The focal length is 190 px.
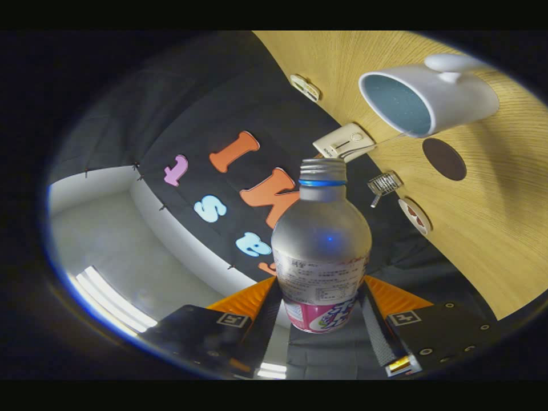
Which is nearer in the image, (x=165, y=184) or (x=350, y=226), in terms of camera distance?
(x=350, y=226)

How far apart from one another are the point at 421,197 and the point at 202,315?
55.8 centimetres

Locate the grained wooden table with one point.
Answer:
[514,217]

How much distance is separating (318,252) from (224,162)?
84.5cm

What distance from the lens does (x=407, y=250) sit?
36.32 inches

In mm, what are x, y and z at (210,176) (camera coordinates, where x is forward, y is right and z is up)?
(891, -320, 163)

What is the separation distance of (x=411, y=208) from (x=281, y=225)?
58.6 cm

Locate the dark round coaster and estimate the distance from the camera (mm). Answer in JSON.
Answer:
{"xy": [444, 158], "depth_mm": 188}

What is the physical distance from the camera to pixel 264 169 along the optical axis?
84.4cm

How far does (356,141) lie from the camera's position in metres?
0.459

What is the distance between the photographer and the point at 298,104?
67.9 centimetres

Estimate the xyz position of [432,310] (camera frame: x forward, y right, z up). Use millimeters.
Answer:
(51, 73, -60)

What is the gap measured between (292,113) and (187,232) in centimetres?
100.5

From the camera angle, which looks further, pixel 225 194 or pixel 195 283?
pixel 195 283

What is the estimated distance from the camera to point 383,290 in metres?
0.095

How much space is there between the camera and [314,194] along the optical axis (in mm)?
96

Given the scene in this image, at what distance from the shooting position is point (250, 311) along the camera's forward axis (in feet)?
0.286

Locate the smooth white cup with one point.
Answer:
(428, 97)

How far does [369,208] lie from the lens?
34.23 inches

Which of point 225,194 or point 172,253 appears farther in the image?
point 172,253
